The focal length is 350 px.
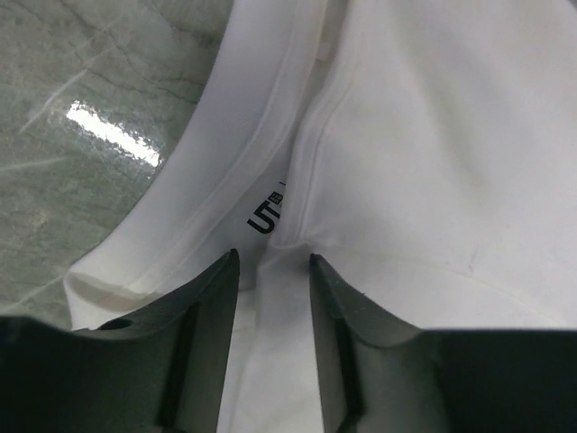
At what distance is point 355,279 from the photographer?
0.161 m

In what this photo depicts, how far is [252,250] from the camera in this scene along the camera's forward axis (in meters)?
0.146

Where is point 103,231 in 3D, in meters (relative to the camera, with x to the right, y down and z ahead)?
(-0.072, 0.005, 0.137)

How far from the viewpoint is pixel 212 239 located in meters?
0.143

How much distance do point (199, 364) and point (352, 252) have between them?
0.289 ft

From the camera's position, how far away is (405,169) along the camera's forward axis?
141 mm

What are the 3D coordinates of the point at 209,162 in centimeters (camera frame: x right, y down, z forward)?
(-2.9, -2.1, 13.0)

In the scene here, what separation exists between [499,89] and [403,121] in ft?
0.127

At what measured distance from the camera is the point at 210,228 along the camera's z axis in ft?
0.462

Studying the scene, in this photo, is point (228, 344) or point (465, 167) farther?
point (465, 167)

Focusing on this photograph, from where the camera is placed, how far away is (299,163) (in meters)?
0.132

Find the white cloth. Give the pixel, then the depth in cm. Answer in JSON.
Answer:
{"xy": [406, 180], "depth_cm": 14.3}

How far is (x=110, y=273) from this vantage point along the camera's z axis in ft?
0.475

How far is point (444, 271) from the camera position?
16.8 centimetres

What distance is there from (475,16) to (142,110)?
4.66 inches

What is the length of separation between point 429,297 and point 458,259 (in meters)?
0.023

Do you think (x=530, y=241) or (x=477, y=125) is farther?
(x=530, y=241)

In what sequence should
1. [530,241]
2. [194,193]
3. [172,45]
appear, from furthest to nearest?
[530,241], [194,193], [172,45]
